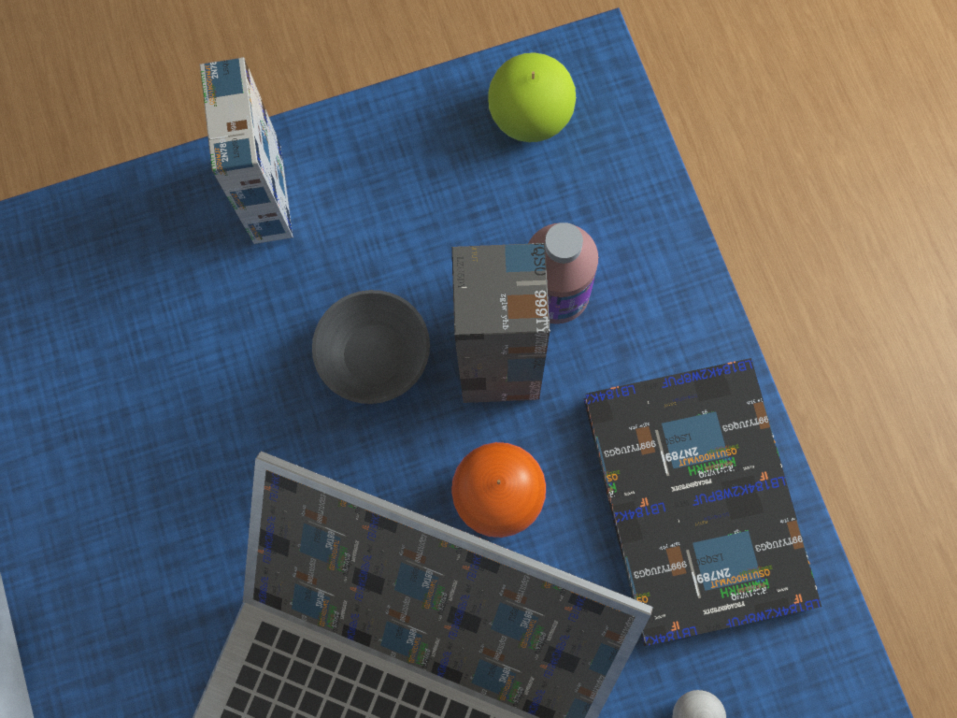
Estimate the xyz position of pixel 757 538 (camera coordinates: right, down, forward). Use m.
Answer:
(0.235, 0.151, 0.994)

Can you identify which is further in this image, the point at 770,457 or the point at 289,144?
the point at 289,144

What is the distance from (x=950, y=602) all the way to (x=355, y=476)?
97.2 centimetres

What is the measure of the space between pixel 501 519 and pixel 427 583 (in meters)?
0.095

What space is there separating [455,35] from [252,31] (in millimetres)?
317

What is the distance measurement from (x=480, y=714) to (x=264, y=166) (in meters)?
0.482

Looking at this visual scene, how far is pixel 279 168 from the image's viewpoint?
1.077m

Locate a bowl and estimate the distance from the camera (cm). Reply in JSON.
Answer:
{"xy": [370, 347], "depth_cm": 106.0}

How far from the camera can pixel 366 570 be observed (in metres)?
0.911

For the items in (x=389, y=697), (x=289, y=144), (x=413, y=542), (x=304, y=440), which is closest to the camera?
(x=413, y=542)

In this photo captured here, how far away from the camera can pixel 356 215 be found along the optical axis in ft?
3.596

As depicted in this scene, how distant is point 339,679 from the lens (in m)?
0.978

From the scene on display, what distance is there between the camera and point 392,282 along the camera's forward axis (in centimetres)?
107.9

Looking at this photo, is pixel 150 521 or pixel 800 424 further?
pixel 800 424

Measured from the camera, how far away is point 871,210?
1.754 metres

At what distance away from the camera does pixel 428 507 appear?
40.41 inches

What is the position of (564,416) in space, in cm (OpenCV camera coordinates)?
(7.6, 5.1, 104.5)

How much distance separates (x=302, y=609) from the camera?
0.973 meters
